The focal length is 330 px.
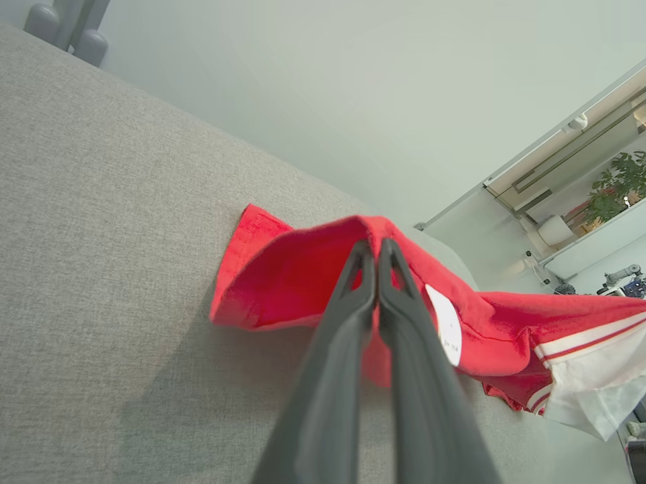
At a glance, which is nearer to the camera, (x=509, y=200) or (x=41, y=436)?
(x=41, y=436)

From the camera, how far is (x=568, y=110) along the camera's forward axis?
0.758 metres

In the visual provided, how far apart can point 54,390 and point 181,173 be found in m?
0.197

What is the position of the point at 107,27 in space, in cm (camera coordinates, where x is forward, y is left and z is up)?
(55.9, 35.7, 35.7)

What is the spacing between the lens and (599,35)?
0.610m

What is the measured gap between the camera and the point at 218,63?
0.616 m

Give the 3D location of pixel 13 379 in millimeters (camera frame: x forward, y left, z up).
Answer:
(172, 151, -67)

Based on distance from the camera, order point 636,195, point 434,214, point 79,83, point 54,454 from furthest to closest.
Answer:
1. point 636,195
2. point 434,214
3. point 79,83
4. point 54,454

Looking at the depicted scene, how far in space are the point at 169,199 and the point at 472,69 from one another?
2.203 feet

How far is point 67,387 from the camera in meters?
0.183

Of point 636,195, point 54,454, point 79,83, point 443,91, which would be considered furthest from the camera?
point 636,195

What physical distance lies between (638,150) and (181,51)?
202.49 inches

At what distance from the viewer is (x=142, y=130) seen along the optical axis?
32.4 centimetres

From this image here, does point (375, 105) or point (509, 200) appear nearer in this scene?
point (375, 105)

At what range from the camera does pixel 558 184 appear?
391.0 centimetres

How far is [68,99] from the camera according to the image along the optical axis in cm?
29.1

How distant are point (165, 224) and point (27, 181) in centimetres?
8.6

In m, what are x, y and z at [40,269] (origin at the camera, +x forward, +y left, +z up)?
(0.203, 0.162, -0.016)

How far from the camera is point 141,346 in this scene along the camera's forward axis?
214 millimetres

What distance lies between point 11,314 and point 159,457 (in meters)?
0.110

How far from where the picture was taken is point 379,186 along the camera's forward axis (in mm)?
899

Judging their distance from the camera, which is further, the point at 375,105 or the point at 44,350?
the point at 375,105

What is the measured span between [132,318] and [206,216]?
0.111m
